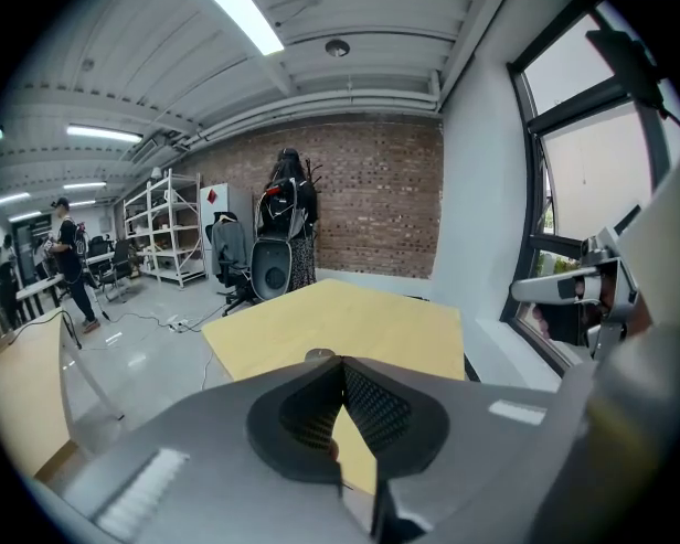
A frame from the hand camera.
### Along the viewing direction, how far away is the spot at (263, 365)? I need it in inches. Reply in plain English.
From the viewpoint of this photo, the spot at (263, 365) is 11.2 in away.

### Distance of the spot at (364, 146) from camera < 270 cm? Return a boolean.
true

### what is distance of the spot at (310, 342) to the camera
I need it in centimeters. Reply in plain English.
The range from the camera to the spot at (310, 342) is 36.7 cm.

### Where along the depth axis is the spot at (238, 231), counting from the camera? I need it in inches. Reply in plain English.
The camera sees the spot at (238, 231) at a depth of 69.4 in.

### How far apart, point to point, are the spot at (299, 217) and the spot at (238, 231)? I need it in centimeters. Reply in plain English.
The straight-line distance between the spot at (299, 217) and the spot at (238, 231) is 111.7 cm.

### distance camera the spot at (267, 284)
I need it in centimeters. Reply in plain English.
The spot at (267, 284) sits 117.0 cm from the camera.

